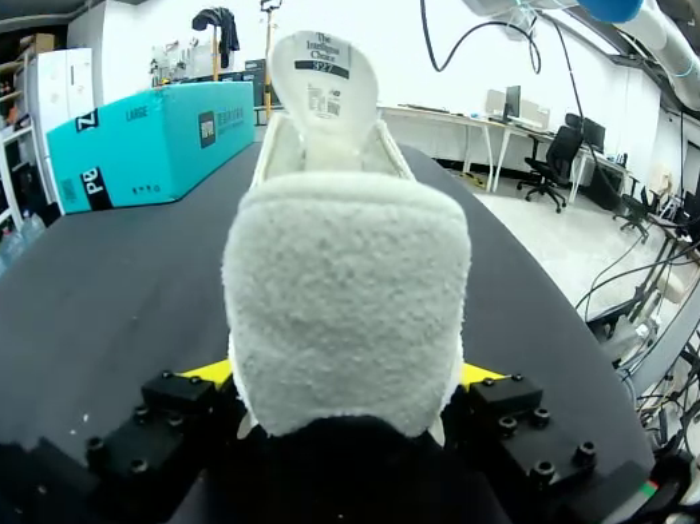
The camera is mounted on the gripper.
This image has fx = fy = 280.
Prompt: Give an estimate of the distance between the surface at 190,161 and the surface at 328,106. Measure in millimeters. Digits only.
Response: 314

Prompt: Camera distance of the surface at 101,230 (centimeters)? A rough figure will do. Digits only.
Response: 26

